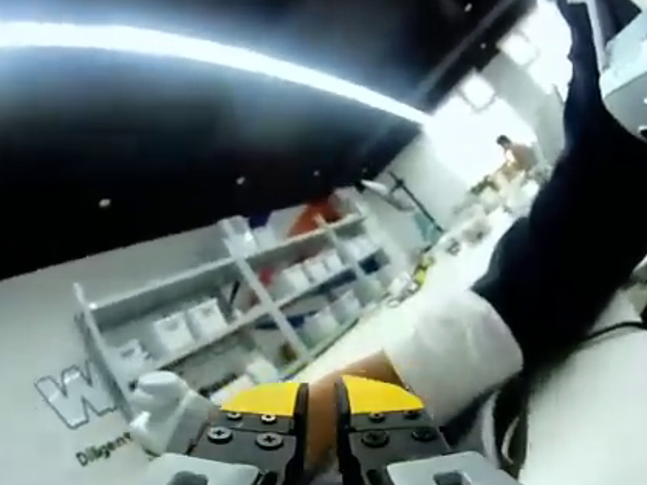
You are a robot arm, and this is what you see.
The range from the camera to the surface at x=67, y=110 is 5.2 ft.
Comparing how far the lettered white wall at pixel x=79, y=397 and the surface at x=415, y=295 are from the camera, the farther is the lettered white wall at pixel x=79, y=397.
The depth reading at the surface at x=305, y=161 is 14.2 ft.
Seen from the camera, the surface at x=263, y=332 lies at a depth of 11.1 ft.
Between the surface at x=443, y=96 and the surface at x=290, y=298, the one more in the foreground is the surface at x=290, y=298.
